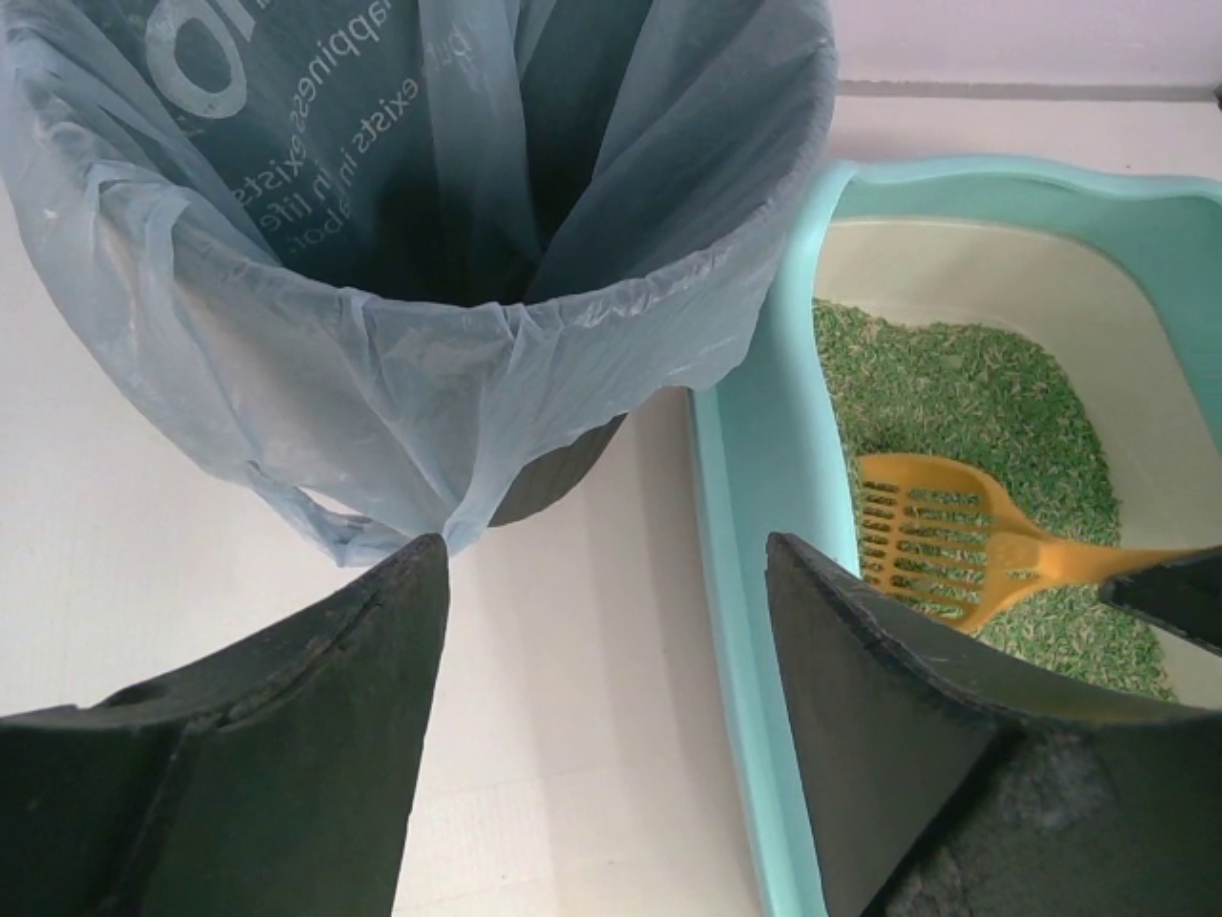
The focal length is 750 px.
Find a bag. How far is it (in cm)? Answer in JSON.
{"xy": [379, 247], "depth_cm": 37.6}
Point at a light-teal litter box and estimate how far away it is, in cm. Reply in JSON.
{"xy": [1096, 266], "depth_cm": 46.1}
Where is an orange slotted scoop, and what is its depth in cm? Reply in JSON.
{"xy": [948, 543], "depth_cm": 40.6}
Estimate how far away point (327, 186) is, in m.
0.330
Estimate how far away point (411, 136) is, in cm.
35.2
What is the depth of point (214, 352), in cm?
19.4
